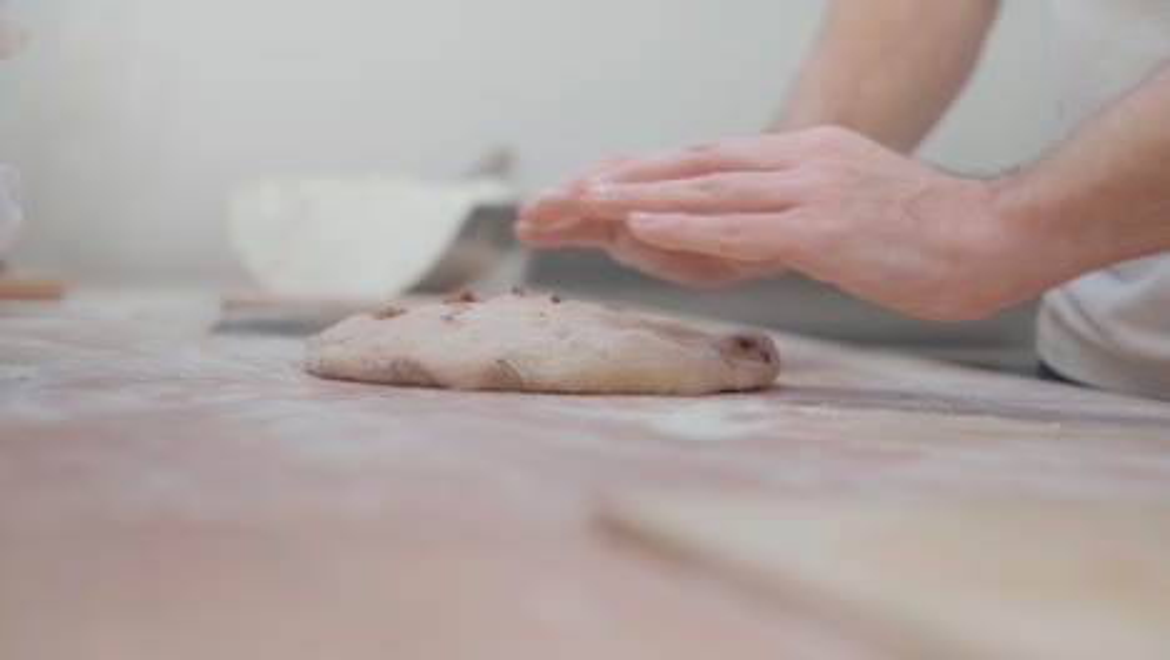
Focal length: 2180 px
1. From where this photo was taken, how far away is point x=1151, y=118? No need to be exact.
79 centimetres
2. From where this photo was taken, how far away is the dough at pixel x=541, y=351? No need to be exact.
83 centimetres
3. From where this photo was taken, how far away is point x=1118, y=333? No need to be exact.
104 centimetres
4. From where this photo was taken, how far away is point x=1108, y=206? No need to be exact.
81 centimetres
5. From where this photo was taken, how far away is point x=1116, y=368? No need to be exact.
105 centimetres
